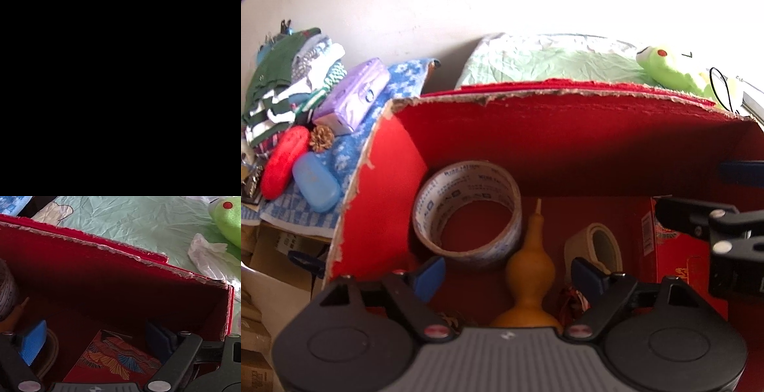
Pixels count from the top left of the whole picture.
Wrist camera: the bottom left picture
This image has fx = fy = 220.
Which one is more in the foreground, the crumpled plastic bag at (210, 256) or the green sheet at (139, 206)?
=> crumpled plastic bag
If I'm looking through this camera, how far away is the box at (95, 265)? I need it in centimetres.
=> 18.8
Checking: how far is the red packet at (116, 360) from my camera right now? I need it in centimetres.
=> 20.9
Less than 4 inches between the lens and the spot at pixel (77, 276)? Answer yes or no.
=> no
